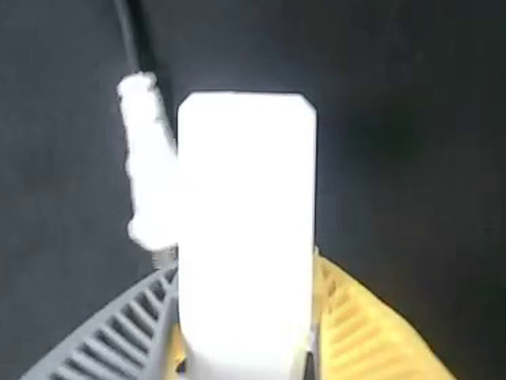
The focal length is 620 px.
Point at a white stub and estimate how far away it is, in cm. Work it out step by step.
Pixel: (141, 145)
Endpoints: (143, 72), (157, 252)
Apparent size = sqrt((157 - 143)^2 + (252 - 72)^2) = 181 px
Real size: about 4.1 cm
Distance from the camera = focal length * real size / apparent size = 620 * 4.1 / 181 = 14.0 cm
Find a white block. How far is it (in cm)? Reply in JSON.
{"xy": [248, 208], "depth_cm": 10.4}
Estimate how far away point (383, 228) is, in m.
0.153
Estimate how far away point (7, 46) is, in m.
0.137
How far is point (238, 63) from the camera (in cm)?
13.8
